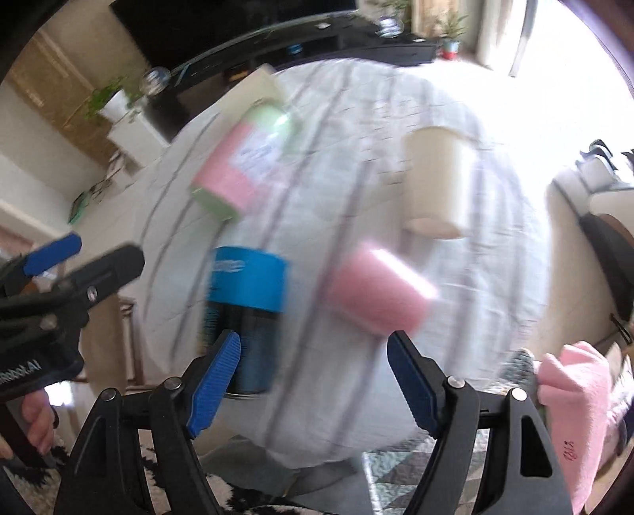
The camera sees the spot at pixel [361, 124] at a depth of 0.260 m.
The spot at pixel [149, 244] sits 0.270 m from the camera.
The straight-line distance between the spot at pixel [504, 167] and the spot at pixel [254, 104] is 0.308 m.
